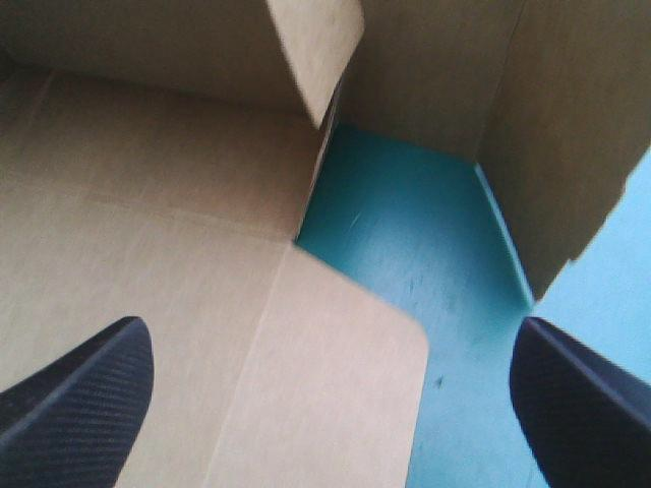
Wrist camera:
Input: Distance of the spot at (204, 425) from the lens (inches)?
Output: 10.9
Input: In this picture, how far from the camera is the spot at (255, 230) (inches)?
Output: 13.1
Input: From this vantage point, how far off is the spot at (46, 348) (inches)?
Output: 11.9
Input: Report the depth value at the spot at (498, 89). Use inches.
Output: 12.2
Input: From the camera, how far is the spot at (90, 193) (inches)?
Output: 13.9
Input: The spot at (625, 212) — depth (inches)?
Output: 12.7
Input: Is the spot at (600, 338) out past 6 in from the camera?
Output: Yes.
